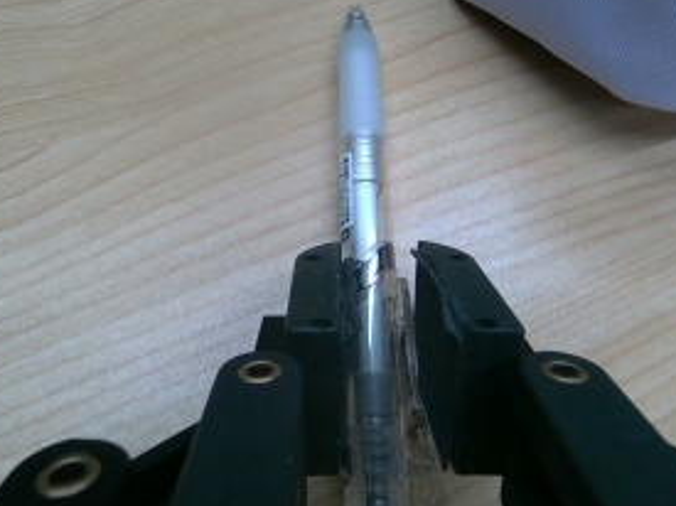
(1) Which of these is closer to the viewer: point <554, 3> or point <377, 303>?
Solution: Point <377, 303>
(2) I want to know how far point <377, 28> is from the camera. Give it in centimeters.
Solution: 16.3 cm
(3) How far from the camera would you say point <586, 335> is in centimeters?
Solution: 11.3 cm
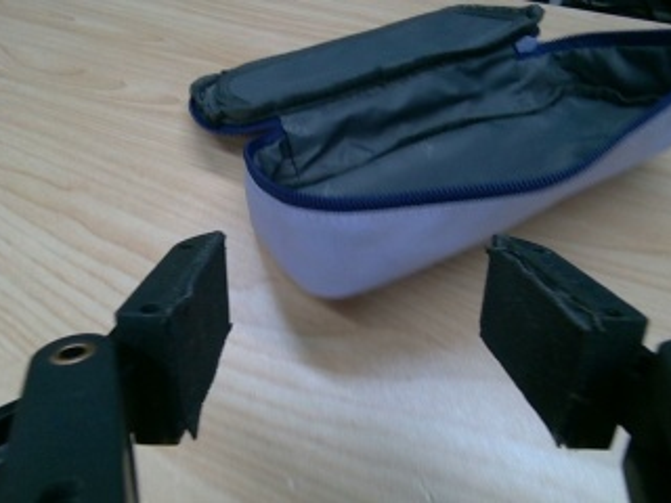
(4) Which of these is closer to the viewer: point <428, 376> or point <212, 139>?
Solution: Point <428, 376>
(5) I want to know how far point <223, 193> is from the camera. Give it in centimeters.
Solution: 24.7 cm
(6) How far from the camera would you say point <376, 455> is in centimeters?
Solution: 16.4 cm
